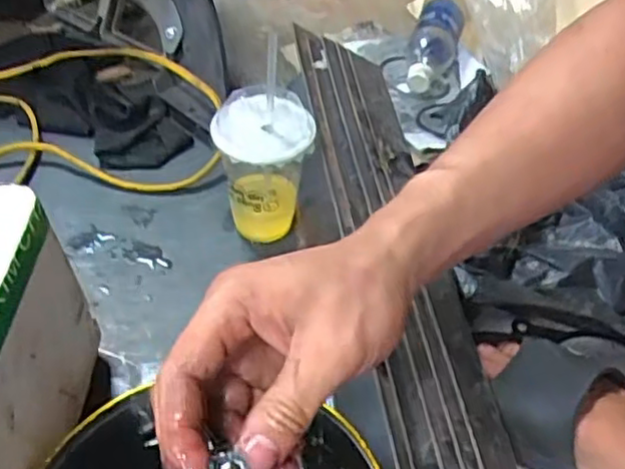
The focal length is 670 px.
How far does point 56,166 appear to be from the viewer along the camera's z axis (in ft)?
2.525

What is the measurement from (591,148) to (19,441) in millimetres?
389

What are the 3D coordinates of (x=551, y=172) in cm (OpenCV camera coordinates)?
(12.8, -3.3, 35.9)

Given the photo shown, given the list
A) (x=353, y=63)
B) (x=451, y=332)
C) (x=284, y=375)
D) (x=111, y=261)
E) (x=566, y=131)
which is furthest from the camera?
(x=353, y=63)

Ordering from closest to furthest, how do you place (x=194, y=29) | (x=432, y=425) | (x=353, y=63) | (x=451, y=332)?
(x=432, y=425)
(x=451, y=332)
(x=353, y=63)
(x=194, y=29)

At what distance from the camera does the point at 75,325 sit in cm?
51.4

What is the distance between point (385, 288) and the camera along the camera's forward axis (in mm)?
294

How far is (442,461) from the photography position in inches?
17.23

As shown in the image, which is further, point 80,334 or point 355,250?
point 80,334

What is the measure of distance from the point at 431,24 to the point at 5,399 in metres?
0.695

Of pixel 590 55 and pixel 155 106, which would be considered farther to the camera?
pixel 155 106

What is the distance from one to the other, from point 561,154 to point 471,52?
2.065 ft

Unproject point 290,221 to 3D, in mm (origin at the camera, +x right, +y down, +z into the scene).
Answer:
(-22, -13, 689)

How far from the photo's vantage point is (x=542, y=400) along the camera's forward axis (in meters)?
0.529

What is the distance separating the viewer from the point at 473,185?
33.5 centimetres

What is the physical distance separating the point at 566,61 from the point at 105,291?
1.506 feet

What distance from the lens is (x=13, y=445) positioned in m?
0.419

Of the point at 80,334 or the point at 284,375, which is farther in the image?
the point at 80,334

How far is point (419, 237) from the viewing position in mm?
315

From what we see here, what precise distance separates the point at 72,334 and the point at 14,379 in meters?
0.088

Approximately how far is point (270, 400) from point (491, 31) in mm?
674

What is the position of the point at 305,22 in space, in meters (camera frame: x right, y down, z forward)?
(-0.011, -0.345, 1.074)

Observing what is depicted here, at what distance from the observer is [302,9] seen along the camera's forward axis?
107.4 cm
